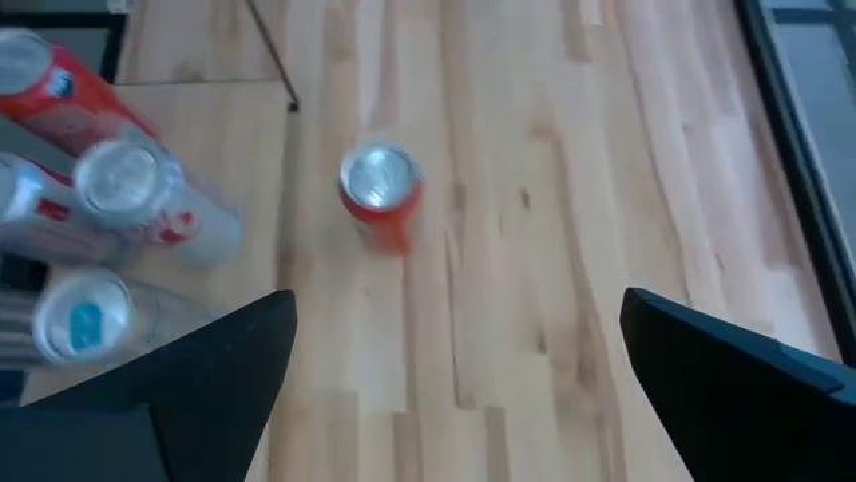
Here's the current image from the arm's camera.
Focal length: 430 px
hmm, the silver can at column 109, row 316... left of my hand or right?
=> left
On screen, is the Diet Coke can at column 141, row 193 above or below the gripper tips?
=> above
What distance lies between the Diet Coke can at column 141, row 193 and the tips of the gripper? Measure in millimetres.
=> around 258 millimetres
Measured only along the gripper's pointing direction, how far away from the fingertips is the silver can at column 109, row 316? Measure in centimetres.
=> around 11.5 centimetres
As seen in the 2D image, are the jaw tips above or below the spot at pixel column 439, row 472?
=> above
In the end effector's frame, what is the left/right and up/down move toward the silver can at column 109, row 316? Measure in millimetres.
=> left 187 millimetres, then down 69 millimetres
